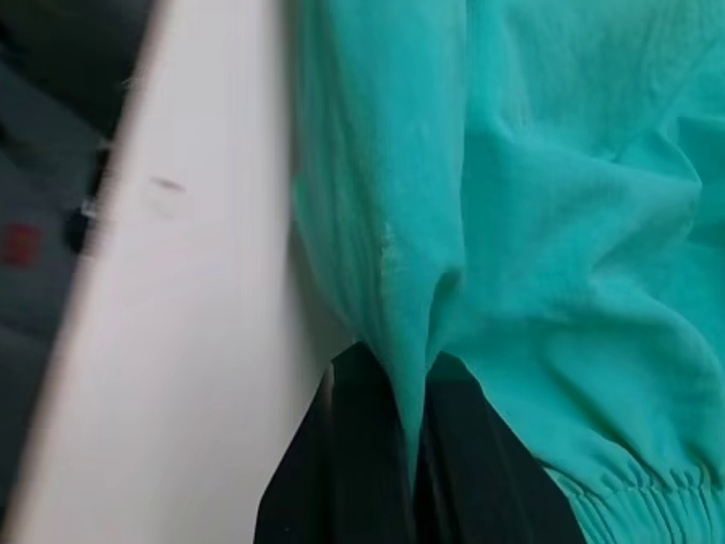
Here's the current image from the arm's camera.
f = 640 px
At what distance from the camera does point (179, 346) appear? ~12.0 cm
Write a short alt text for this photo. A black gripper pinches a fold of teal cloth on a white surface.
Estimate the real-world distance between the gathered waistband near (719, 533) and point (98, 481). ~10.8 cm
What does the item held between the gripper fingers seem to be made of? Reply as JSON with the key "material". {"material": "fabric"}
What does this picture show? It shows a close-up of a teal garment with a gathered edge lying on a white surface, with part of it held between two dark gripper fingers.
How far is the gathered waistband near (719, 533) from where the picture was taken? ~10.8 cm
